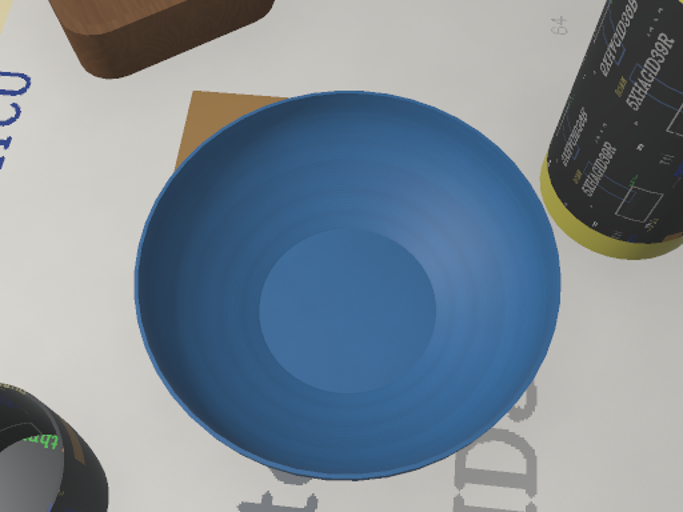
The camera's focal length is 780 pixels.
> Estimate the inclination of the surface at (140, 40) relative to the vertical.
Around 0 deg.
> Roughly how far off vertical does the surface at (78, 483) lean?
Around 1 deg.
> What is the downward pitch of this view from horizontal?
Around 64 deg.
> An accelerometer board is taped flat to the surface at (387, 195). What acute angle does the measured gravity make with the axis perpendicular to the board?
Around 33 deg.
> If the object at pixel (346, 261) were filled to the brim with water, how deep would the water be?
Around 4.2 cm.
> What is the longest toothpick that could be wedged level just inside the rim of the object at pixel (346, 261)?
Around 14.5 cm.
